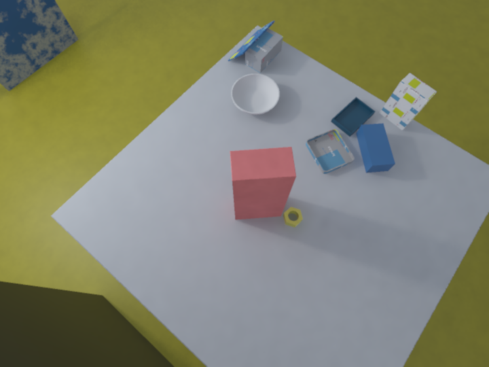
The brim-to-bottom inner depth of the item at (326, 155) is 0.012 m.
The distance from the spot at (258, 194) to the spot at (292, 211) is 0.168 m.
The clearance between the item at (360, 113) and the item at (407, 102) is 0.015 m.
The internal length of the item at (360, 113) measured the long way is 0.094 m.
